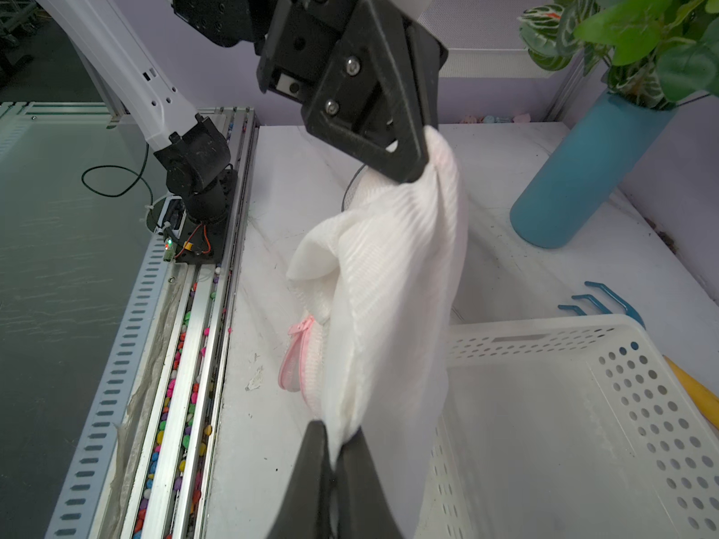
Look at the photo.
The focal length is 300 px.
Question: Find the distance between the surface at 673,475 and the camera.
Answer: Estimated at 13.4 inches.

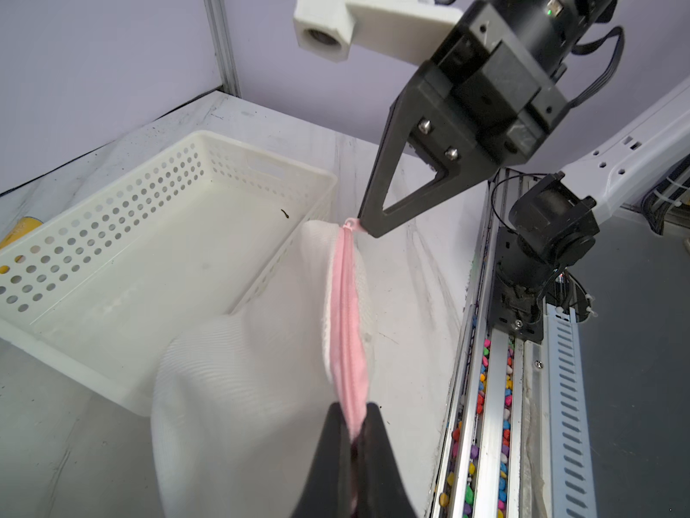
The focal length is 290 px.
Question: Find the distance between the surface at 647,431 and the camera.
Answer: Estimated at 12.5 inches.

